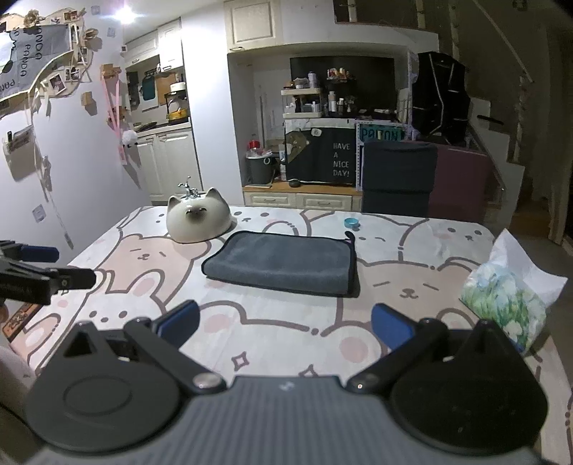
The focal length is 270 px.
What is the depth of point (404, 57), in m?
1.602
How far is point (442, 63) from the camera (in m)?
1.367
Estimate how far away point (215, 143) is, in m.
2.240
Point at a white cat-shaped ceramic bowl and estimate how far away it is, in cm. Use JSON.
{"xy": [201, 218], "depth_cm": 63.8}
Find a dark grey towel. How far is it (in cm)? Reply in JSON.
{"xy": [295, 264], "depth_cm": 53.7}
